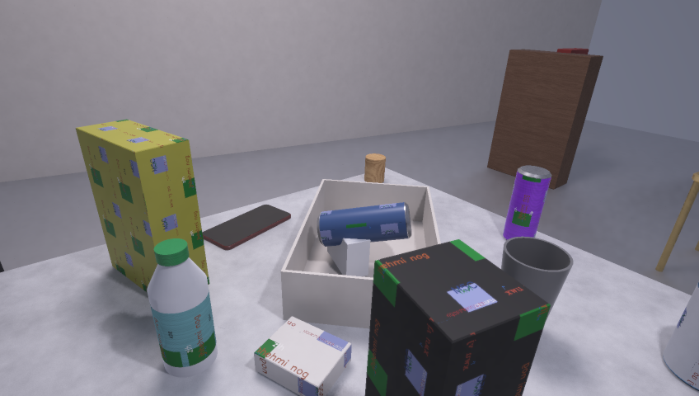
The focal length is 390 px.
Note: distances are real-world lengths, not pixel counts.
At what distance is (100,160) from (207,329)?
25.6 cm

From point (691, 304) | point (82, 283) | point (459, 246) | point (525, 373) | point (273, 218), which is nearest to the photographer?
point (525, 373)

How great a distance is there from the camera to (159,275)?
37.4 cm

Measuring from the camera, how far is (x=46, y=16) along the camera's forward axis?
2.198m

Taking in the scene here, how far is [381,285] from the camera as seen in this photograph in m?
0.249

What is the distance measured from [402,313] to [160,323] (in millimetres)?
275

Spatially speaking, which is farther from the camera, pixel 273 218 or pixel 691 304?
pixel 273 218

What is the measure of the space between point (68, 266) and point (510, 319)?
0.637m

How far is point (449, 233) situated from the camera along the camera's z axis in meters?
0.716

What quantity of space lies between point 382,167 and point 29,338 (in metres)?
0.679

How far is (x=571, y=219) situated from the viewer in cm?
218.8

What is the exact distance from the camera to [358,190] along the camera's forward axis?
2.408 ft

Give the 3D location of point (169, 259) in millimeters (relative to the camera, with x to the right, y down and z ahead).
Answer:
(-170, 58, 367)

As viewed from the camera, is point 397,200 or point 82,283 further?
point 397,200

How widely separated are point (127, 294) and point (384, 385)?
0.420 m

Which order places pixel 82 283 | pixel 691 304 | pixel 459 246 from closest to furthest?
pixel 459 246, pixel 691 304, pixel 82 283

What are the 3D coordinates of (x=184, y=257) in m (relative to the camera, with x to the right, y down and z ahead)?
(-0.161, 0.058, 0.377)

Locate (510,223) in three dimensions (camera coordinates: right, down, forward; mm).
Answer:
(282, 44, 678)

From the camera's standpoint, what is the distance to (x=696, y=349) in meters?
0.410

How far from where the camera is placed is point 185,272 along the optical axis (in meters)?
0.380

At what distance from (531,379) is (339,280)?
23.7 cm

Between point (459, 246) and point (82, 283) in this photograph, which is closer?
point (459, 246)

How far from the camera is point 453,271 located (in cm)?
24.3
